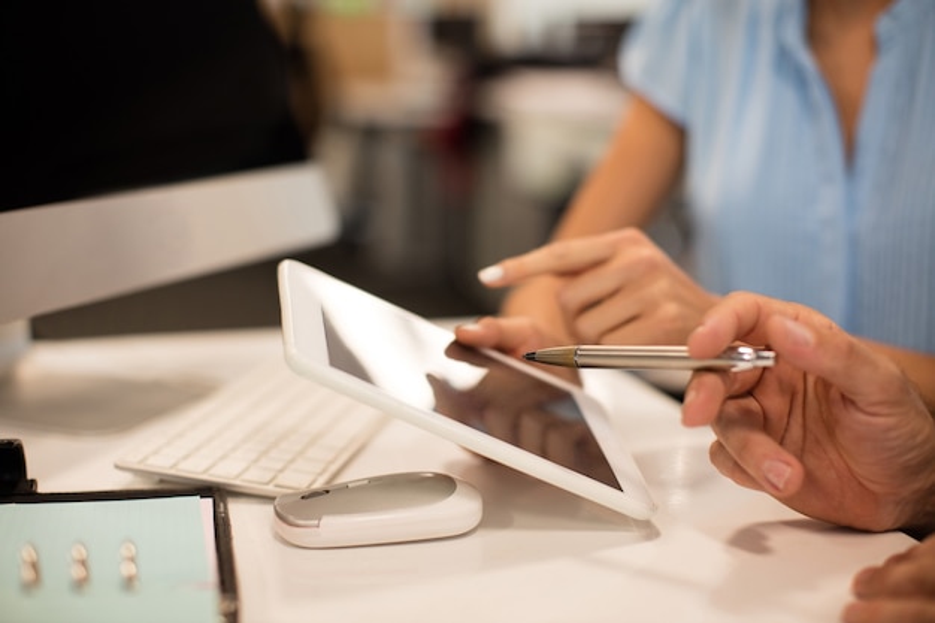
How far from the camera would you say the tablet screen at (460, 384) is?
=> 784 mm
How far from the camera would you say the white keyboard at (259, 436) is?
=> 849 mm
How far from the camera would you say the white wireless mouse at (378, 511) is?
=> 722 mm
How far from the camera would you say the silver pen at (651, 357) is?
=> 710 mm
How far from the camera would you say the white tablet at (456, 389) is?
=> 772 mm
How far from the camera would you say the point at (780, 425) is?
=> 768 mm
